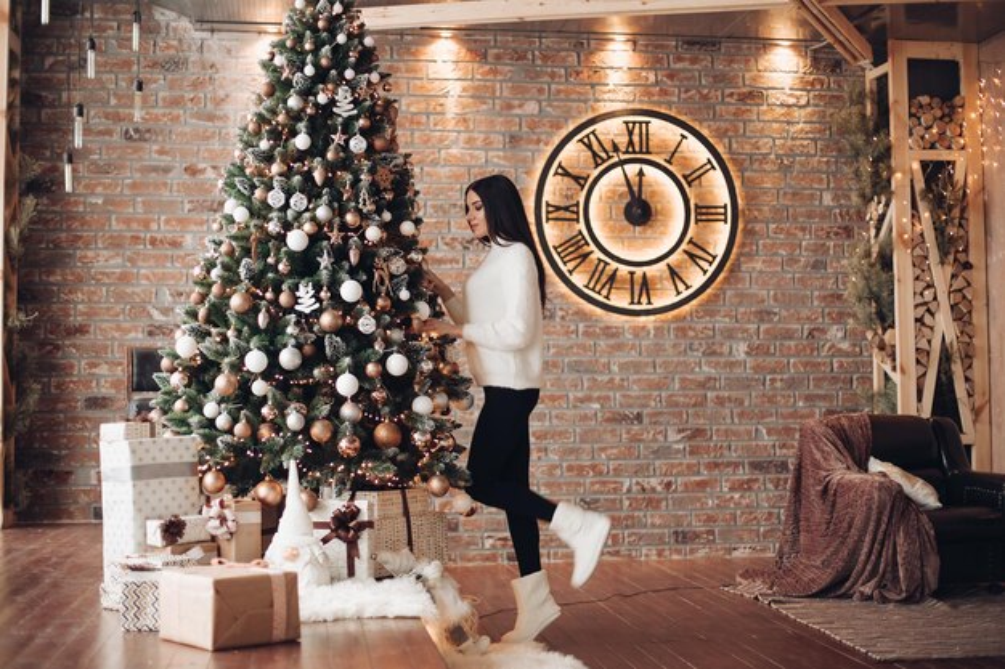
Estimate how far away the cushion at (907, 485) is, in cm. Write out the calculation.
Endpoints: (869, 457), (941, 507)
Real span ≈ 39.8 cm
Apparent span = sqrt((941 - 869)^2 + (507 - 457)^2) = 88 px
Focal length ≈ 1150 px
Distance = focal length * real span / apparent span = 1150 * 39.8 / 88 = 520.1 cm
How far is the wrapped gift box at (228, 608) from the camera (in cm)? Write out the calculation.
Endpoints: (157, 610), (299, 605)
Real span ≈ 35.2 cm
Apparent span = sqrt((299 - 157)^2 + (610 - 605)^2) = 142 px
Distance = focal length * real span / apparent span = 1150 * 35.2 / 142 = 285.1 cm
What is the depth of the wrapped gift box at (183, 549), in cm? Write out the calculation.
Endpoints: (144, 552), (218, 552)
Real span ≈ 21.0 cm
Apparent span = 218 - 144 = 74 px
Distance = focal length * real span / apparent span = 1150 * 21.0 / 74 = 326.4 cm
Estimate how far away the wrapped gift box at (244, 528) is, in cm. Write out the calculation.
Endpoints: (239, 499), (239, 562)
Real span ≈ 18.6 cm
Apparent span = 562 - 499 = 63 px
Distance = focal length * real span / apparent span = 1150 * 18.6 / 63 = 339.5 cm
